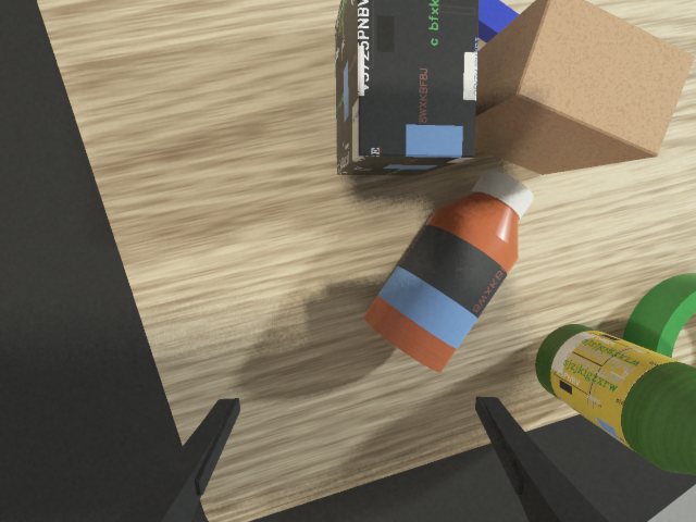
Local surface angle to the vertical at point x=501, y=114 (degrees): 0
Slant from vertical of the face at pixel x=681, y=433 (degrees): 31
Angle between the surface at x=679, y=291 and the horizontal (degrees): 90
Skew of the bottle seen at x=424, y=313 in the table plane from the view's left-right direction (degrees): 56
